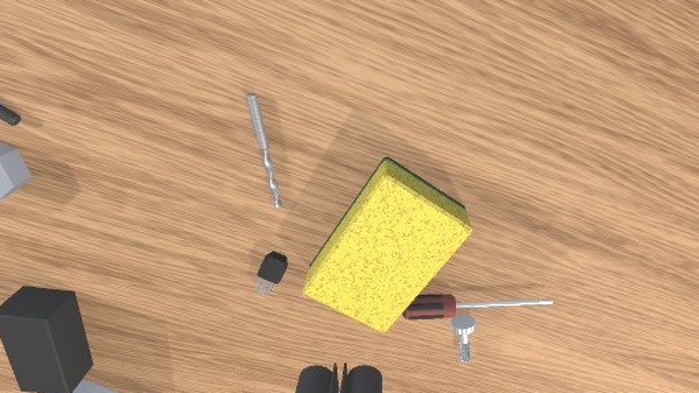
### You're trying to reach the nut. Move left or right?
Left

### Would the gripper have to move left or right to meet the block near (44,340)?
Left

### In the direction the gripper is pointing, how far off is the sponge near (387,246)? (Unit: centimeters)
15 centimeters

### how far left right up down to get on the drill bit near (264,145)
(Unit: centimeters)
7 centimeters left, 2 centimeters up

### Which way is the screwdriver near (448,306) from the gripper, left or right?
Right

